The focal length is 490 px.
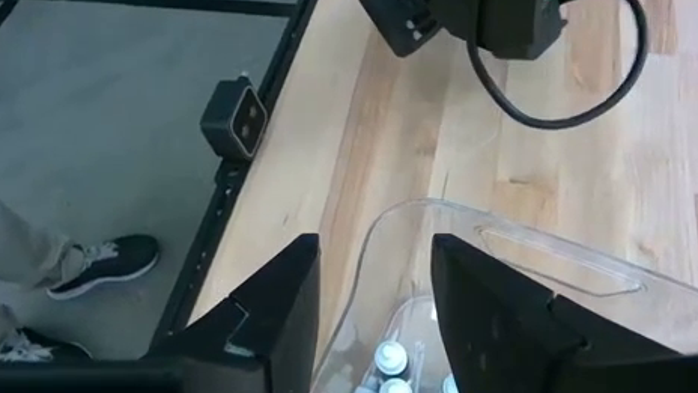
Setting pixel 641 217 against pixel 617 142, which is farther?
pixel 617 142

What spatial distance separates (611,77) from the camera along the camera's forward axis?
1.275ft

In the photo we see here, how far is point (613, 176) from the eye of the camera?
1.141 ft

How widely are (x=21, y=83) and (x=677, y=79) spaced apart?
6.350 feet

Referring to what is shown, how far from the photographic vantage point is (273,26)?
5.437 feet

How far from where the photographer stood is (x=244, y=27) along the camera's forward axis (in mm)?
1676

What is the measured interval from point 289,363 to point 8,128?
189.0cm

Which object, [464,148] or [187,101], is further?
[187,101]

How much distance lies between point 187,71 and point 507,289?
1.676 meters

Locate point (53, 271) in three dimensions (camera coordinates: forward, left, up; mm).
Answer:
(1141, 697, -177)

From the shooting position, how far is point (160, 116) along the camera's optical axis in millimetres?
1518

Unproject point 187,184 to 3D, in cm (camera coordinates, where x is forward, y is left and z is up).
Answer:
(138.1, 46.0, 3.5)

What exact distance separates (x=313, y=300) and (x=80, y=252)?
130.1 cm

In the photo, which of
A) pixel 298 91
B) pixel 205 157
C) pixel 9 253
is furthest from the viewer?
pixel 205 157

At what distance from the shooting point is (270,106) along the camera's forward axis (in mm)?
412

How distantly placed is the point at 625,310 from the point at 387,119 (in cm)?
21.1

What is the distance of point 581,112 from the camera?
1.235 feet

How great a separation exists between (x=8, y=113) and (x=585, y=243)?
6.097 ft

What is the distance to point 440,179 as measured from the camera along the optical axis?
1.189 ft

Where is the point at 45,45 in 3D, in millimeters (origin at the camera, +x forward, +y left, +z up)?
(1758, 1125, 557)

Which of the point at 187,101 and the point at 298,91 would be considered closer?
the point at 298,91

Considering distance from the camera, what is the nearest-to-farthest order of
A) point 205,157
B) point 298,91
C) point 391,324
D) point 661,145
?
point 391,324
point 661,145
point 298,91
point 205,157

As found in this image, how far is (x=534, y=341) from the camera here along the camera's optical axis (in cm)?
6.9
